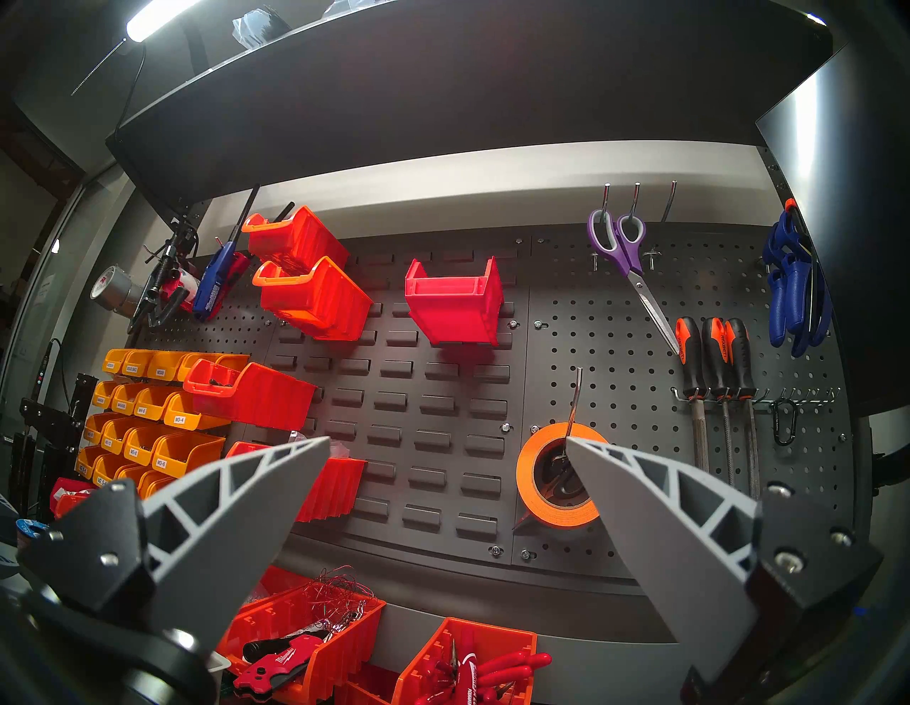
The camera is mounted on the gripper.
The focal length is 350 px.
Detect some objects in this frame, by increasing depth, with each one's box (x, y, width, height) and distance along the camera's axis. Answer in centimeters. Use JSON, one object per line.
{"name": "red plastic bin", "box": [215, 581, 171, 124], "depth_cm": 26.8}
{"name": "red plastic bin", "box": [391, 618, 146, 87], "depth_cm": 34.1}
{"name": "orange tape roll", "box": [516, 422, 90, 107], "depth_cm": 35.3}
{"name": "red plastic bin", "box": [405, 257, 99, 89], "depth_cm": 40.6}
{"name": "purple scissors", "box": [587, 184, 93, 172], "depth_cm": 40.9}
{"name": "red plastic bin", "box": [183, 360, 134, 71], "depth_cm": 43.2}
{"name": "red plastic bin", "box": [252, 257, 121, 84], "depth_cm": 46.5}
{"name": "red plastic bin", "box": [242, 206, 107, 69], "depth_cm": 50.3}
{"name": "yellow plastic bin", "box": [164, 392, 67, 39], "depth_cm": 51.1}
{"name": "blue soldering tool", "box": [193, 184, 67, 137], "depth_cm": 52.7}
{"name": "yellow plastic bin", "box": [151, 432, 74, 46], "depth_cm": 52.8}
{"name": "yellow plastic bin", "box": [122, 424, 59, 42], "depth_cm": 54.5}
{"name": "yellow plastic bin", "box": [147, 351, 42, 30], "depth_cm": 56.8}
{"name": "yellow plastic bin", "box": [100, 416, 53, 38], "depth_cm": 57.3}
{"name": "yellow plastic bin", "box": [133, 386, 48, 35], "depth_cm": 57.4}
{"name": "yellow plastic bin", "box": [121, 350, 35, 27], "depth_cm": 59.0}

